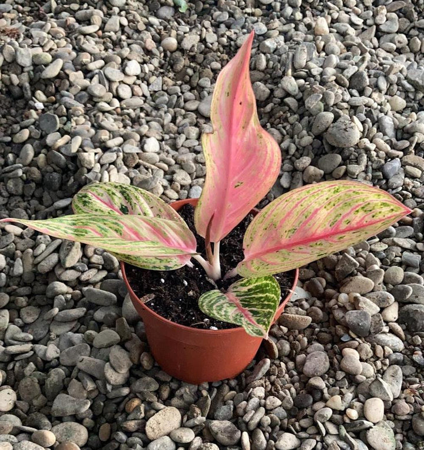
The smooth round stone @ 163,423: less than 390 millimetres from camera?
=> no
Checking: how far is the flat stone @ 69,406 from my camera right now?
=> 596 millimetres
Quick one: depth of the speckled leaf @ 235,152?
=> 514 millimetres
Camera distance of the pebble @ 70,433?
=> 582 millimetres
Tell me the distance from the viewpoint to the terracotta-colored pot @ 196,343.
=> 555 millimetres
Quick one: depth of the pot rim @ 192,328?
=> 540 millimetres
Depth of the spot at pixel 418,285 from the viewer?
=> 666 millimetres
